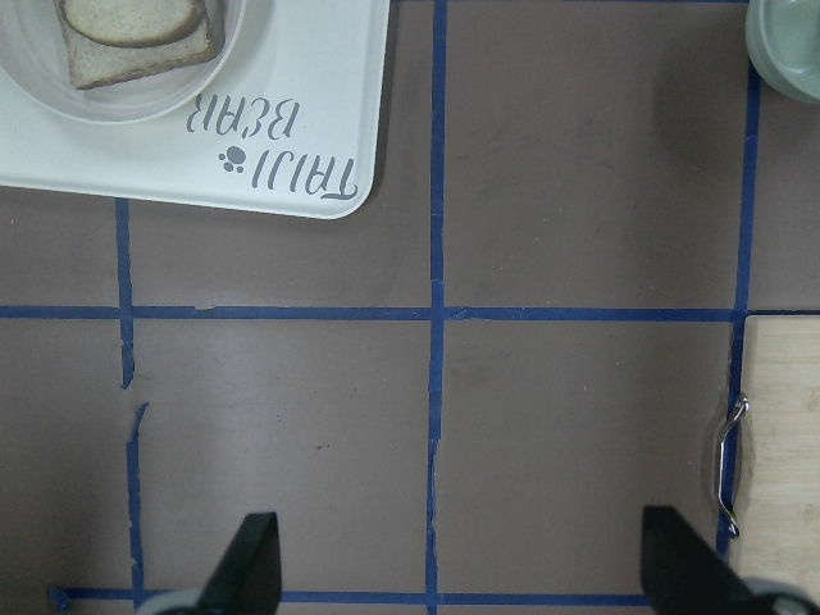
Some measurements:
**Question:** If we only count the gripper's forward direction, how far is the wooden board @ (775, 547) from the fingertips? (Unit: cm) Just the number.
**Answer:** 29.9

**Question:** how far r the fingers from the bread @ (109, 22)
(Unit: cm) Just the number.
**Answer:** 43.2

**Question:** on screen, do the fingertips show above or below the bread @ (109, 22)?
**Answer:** below

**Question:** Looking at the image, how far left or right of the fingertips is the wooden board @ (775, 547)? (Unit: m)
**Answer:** 0.278 to the right

